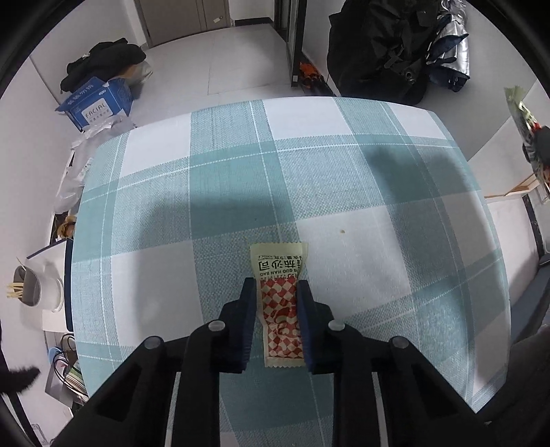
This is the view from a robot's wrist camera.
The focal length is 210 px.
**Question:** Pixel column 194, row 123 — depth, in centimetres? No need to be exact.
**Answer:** 17 centimetres

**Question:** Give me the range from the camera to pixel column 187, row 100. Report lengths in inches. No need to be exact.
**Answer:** 32 inches

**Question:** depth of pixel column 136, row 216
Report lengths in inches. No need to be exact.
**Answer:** 6 inches

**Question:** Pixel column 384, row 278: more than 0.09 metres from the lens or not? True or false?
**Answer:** true

